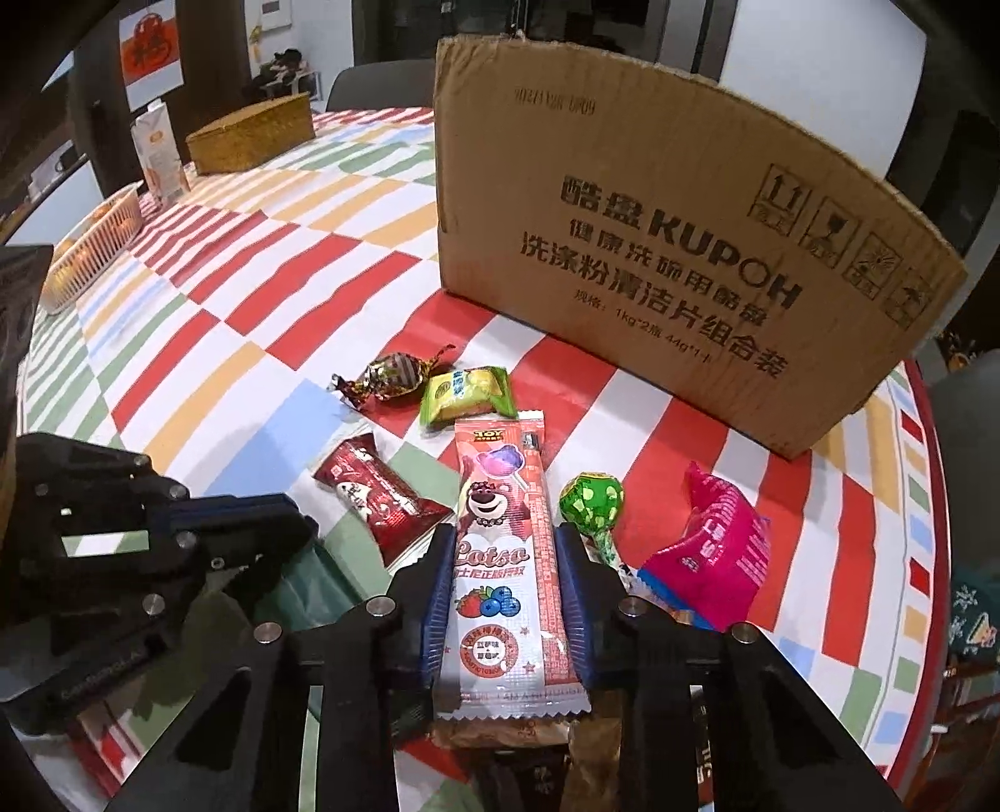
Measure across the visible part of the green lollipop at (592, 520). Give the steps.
Actual size ~ 2.0 cm
Opposite edges: (564, 519), (617, 521)
Size in the image = sqrt((617 - 564)**2 + (521 - 519)**2) = 53 px
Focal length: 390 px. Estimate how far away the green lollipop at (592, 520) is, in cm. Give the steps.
Distance from the camera = focal length * actual size / size in the image = 390 * 2.0 / 53 = 14.7 cm
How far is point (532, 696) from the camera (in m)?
0.078
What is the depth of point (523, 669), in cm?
8.3
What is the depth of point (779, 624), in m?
0.131
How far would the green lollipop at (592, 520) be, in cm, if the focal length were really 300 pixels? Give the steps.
Distance from the camera = focal length * actual size / size in the image = 300 * 2.0 / 53 = 11.3 cm
